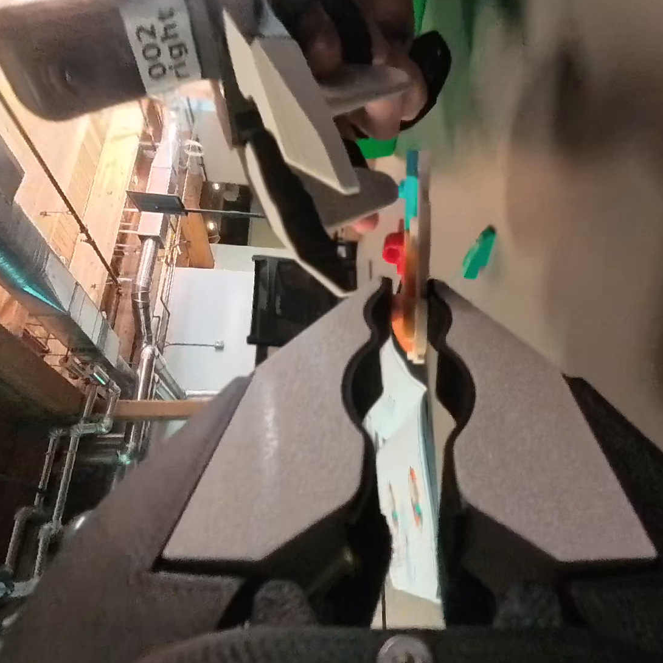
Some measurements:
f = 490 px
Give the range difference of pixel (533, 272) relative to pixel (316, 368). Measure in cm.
6.9cm, approximately.
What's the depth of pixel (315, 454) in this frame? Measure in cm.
It's about 8.0cm away.
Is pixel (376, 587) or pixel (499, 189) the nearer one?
Looks like pixel (499, 189).
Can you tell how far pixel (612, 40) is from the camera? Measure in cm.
About 12.4cm.
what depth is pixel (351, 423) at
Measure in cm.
I'd estimate 8.5cm.
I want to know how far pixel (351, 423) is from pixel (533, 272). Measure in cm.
Around 11.6cm.
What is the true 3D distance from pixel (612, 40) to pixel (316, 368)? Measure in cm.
Just about 12.2cm.
